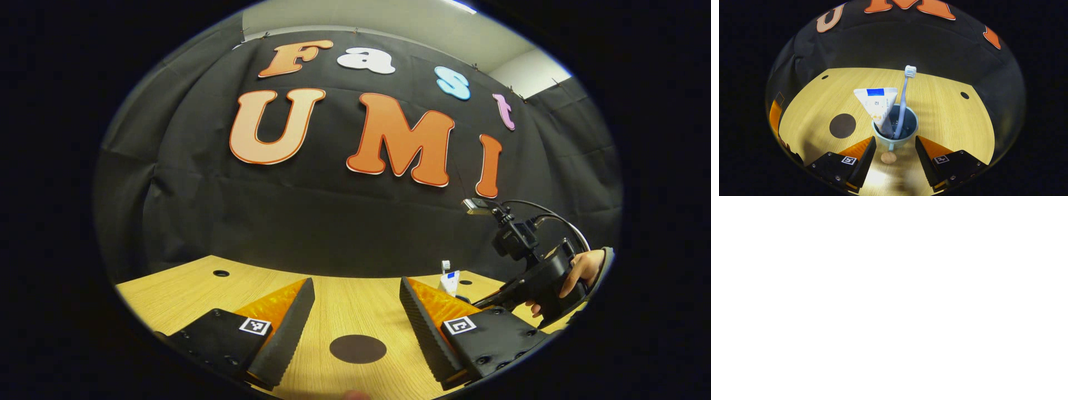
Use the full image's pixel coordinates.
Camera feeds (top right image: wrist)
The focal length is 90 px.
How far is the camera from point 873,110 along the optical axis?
85 mm

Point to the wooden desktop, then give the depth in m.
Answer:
[937,108], 0.248 m

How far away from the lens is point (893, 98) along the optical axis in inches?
3.33

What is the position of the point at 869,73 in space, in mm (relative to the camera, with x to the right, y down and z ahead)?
(-118, -146, 394)

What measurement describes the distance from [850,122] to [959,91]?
1.456ft

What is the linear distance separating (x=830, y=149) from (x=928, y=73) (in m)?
0.528

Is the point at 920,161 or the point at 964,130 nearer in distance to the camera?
the point at 920,161

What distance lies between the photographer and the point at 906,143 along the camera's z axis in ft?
0.577

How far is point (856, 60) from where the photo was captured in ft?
1.352

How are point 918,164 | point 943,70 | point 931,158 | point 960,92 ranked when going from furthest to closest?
point 943,70
point 960,92
point 918,164
point 931,158

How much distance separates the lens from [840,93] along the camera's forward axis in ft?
0.951

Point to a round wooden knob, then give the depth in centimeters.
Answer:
[888,157], 8.0 centimeters

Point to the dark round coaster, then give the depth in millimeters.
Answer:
(842,125), 199 millimeters

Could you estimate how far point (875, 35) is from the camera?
0.900 ft

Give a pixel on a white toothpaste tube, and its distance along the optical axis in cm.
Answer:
(878,104), 8.3 cm

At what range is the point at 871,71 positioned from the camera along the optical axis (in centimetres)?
41.7

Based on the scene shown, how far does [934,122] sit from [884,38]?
408 millimetres

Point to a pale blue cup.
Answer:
(894,142)

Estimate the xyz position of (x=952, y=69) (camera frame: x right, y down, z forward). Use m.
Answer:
(0.296, -0.179, 0.344)

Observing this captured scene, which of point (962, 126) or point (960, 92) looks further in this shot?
point (960, 92)

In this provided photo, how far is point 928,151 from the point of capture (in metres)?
0.085

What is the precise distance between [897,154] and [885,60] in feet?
1.421

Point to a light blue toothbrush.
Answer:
(903, 103)
